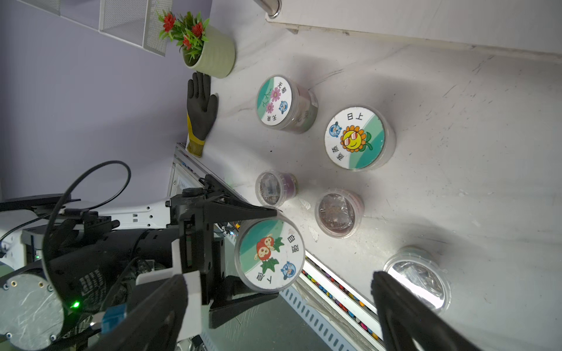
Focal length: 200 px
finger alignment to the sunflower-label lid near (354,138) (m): 0.10 right, 0.01 up
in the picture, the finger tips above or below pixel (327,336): above
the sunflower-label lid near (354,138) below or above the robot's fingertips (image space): above
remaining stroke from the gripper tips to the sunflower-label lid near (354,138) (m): 0.18
